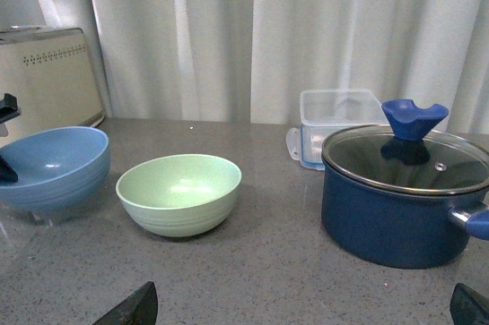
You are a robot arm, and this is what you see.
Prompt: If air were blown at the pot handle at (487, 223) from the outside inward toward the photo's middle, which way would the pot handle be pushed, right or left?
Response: Left

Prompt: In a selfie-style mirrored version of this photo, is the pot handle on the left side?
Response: Yes

